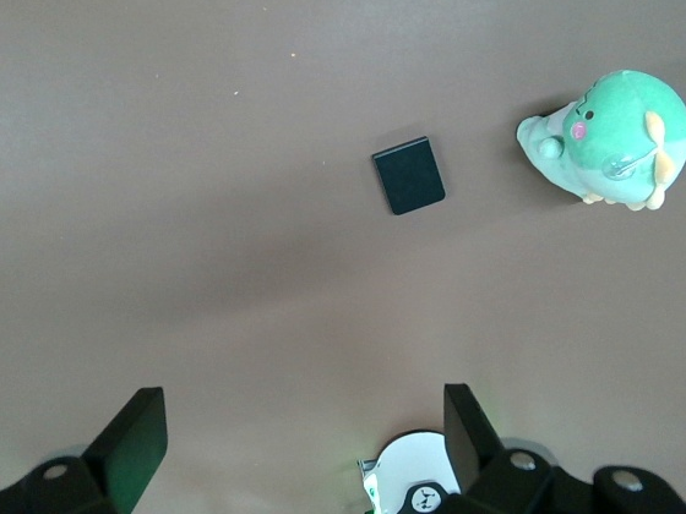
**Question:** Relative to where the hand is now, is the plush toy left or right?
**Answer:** Right.

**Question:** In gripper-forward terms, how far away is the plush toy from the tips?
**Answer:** 26.7 cm forward.

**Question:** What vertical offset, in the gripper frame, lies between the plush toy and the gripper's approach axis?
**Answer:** Shift 9.6 cm up to line up.

